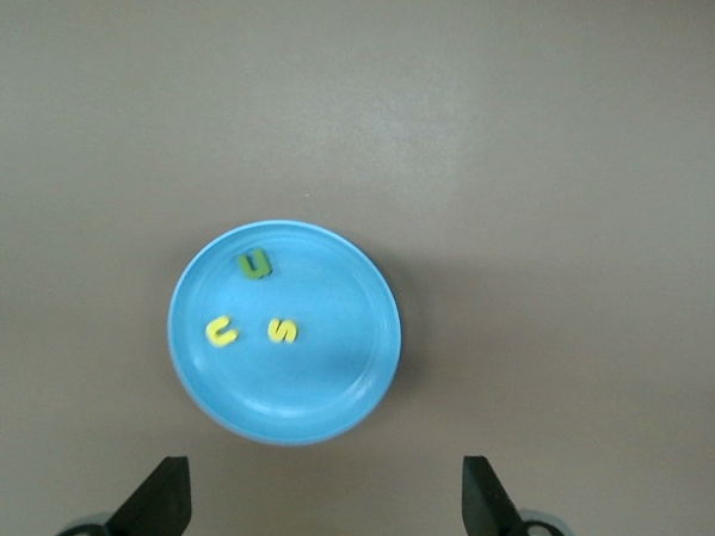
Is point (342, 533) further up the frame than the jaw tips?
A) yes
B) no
B) no
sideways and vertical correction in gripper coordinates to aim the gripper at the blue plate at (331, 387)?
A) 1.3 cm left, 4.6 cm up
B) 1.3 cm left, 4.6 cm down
B) 1.3 cm left, 4.6 cm down
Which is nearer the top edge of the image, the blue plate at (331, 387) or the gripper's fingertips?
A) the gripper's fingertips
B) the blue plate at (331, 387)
B) the blue plate at (331, 387)
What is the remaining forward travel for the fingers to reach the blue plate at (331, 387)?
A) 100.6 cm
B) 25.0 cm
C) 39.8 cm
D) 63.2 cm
B) 25.0 cm
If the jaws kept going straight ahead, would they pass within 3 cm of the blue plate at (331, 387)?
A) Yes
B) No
B) No
